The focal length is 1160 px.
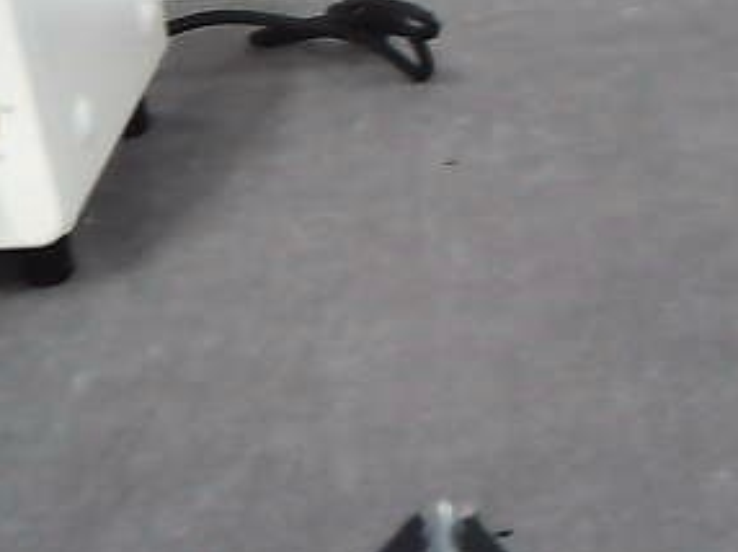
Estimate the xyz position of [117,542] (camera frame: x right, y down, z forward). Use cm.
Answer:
(-6.8, 7.3, 32.1)

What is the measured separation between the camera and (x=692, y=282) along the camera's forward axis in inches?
16.40

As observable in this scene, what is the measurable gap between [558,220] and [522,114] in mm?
114

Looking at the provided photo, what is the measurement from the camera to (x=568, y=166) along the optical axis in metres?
0.511

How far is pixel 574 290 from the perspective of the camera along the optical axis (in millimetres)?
418

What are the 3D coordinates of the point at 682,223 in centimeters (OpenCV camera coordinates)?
(12.5, -2.1, 45.7)

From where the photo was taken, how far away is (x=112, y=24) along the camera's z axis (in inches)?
19.07

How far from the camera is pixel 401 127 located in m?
0.558

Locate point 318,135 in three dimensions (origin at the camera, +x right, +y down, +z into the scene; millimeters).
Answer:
(-24, -67, 558)

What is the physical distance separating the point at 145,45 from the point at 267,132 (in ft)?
0.224

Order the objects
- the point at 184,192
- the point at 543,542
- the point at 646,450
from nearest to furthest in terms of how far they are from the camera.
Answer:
the point at 543,542 < the point at 646,450 < the point at 184,192

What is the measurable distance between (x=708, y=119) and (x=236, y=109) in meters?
0.231

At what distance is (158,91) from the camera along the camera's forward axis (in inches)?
24.30

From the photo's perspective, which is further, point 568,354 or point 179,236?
point 179,236

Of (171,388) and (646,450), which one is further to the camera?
(171,388)

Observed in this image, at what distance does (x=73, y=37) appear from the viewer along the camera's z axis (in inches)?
17.10

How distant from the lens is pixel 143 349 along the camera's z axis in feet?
1.324

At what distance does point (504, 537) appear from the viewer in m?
0.311

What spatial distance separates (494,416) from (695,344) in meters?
0.078

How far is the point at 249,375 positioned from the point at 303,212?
11.7 centimetres

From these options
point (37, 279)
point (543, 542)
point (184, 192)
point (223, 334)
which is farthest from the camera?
point (184, 192)

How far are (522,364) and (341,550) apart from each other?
10.0 centimetres

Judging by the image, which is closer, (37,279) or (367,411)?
(367,411)
